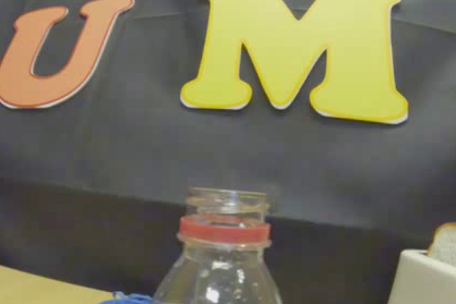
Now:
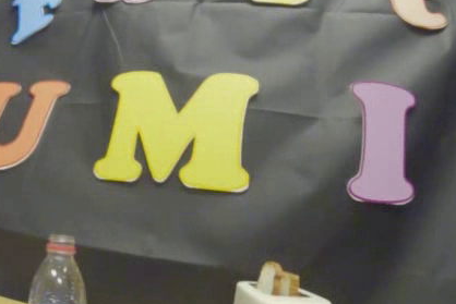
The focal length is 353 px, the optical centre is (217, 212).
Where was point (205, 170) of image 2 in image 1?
[346, 93]
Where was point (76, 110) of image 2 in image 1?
[147, 25]
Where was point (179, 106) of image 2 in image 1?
[298, 12]
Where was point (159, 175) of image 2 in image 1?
[280, 100]
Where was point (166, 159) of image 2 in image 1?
[288, 78]
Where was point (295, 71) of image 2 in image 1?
out of view
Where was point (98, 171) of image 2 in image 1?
[187, 97]
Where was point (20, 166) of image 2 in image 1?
[72, 100]
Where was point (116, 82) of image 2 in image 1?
out of view
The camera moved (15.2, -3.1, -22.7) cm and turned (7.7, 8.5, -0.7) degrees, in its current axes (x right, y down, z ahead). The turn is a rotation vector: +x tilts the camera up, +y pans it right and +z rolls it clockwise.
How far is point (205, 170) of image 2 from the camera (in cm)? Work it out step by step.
In image 1: (346, 93)
Lens distortion: too large to triangulate
Depth by eye ≈ 76.1 cm
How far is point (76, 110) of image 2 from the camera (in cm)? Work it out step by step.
In image 1: (147, 25)
Lens distortion: too large to triangulate
Depth by eye ≈ 83.8 cm
